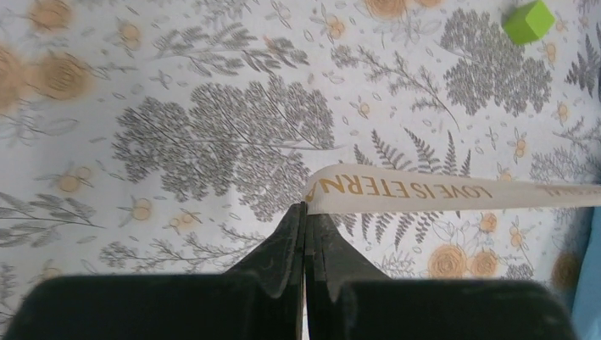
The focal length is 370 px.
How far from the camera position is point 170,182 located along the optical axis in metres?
0.255

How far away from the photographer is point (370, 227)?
0.973ft

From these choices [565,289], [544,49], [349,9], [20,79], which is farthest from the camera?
[565,289]

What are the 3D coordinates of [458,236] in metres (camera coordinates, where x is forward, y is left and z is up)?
(0.319, -0.141, -0.059)

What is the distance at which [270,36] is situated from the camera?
10.47 inches

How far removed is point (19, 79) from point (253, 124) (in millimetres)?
146

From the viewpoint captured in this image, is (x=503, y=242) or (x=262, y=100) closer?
(x=262, y=100)

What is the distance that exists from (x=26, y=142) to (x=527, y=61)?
402mm

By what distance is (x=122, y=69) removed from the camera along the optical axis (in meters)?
0.243

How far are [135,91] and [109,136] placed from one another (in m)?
0.034

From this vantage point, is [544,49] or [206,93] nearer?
[206,93]

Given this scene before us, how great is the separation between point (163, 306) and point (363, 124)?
268 mm

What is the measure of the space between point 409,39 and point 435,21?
30 mm

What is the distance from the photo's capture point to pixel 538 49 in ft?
1.078

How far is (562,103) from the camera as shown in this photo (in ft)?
1.115

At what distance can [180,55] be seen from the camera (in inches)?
9.91

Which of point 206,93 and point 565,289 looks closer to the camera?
point 206,93

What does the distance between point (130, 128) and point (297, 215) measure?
17.0 cm

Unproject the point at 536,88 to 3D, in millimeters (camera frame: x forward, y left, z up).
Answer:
(331, -222, 77)

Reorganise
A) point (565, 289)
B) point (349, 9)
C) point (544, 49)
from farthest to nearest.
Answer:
point (565, 289)
point (544, 49)
point (349, 9)

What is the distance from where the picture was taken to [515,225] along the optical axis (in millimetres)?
335

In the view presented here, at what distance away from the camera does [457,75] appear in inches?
12.12

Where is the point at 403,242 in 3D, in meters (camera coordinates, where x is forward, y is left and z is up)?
(0.305, -0.087, -0.062)
